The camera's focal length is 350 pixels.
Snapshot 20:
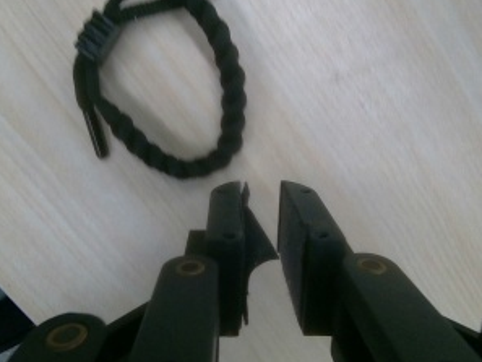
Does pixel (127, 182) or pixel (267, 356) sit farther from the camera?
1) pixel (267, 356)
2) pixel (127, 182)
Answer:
1)
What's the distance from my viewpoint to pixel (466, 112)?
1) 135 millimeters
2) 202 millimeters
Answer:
1)
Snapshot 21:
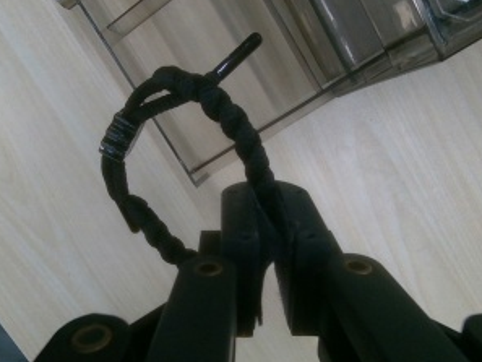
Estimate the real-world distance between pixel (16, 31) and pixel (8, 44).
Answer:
9 millimeters
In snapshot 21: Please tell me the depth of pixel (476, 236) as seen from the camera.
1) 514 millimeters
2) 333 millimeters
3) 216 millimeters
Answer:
3)
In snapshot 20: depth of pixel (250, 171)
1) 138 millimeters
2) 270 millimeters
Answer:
1)
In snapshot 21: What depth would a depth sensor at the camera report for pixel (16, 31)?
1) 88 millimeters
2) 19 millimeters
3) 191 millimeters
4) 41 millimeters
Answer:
3)
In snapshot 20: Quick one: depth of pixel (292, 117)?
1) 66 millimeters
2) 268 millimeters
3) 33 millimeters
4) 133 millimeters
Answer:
4)
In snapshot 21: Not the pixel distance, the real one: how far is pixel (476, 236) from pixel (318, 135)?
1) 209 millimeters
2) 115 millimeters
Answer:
2)
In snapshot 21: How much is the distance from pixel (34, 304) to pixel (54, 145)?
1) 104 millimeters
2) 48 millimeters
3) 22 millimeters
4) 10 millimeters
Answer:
1)
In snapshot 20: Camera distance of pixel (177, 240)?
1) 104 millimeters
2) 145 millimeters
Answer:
2)
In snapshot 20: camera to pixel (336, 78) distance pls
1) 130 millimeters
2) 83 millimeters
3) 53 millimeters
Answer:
1)
